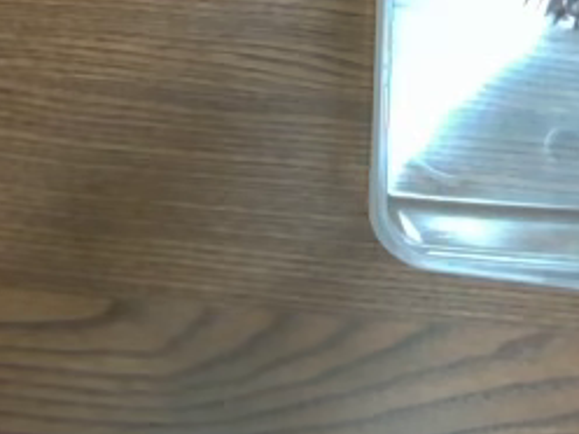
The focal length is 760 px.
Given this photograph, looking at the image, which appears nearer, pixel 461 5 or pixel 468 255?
pixel 468 255

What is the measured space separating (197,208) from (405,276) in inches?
3.58

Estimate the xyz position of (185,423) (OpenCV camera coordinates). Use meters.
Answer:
(-0.043, 0.085, 0.327)

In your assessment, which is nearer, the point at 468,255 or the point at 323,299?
the point at 468,255

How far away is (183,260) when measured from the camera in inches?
12.60

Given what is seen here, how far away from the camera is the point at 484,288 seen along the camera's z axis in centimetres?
32.0

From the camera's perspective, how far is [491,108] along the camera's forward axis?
1.025 feet

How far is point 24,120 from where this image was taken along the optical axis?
31.4 cm

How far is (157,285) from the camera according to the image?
12.64 inches

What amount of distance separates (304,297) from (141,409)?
83 mm

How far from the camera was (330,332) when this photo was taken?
323 mm

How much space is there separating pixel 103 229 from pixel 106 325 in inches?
1.57

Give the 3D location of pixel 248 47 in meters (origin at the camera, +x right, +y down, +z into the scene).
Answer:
(-0.017, -0.070, 0.311)

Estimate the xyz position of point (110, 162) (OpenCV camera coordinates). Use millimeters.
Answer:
(-74, -23, 316)

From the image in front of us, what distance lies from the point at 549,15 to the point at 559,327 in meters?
0.131

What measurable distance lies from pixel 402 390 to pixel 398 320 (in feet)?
0.097

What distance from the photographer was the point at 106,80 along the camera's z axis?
0.312 meters

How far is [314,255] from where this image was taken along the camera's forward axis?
1.048ft

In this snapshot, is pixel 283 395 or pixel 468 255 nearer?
pixel 468 255

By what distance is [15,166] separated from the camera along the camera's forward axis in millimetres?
316

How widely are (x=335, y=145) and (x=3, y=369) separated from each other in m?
0.167
